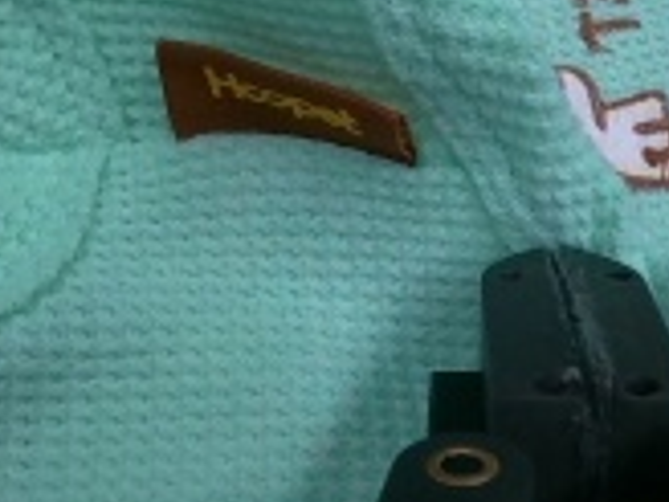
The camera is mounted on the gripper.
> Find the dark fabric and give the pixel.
No dark fabric in view
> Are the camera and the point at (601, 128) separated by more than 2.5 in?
Yes
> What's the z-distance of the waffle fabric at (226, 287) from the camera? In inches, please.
About 4 in
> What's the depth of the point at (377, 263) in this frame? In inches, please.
About 4 in
